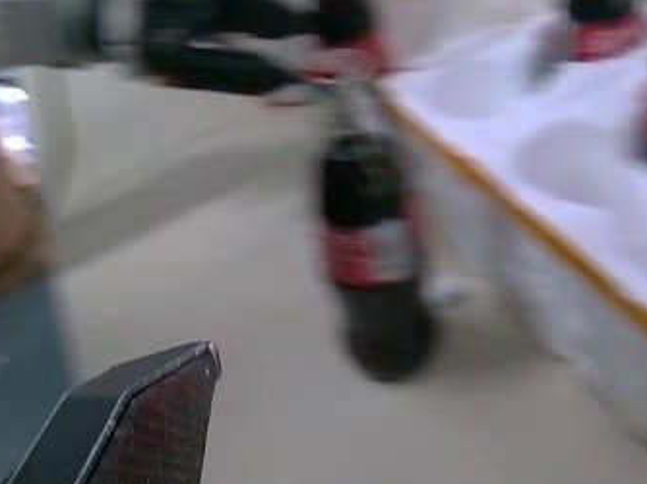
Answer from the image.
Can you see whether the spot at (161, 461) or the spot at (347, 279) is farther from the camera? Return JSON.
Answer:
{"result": "spot at (347, 279)"}
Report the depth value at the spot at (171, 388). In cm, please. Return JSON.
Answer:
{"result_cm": 8.4}
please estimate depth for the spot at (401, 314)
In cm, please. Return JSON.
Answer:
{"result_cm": 37.9}
